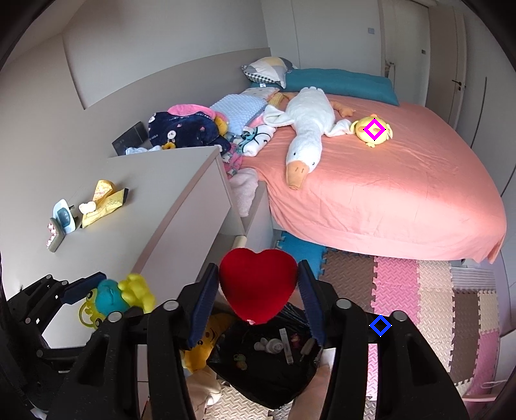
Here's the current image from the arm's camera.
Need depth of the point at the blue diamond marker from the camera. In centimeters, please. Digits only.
6.2
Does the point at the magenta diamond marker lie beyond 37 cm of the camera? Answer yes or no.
yes
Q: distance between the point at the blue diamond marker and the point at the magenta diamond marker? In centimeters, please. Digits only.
100.0
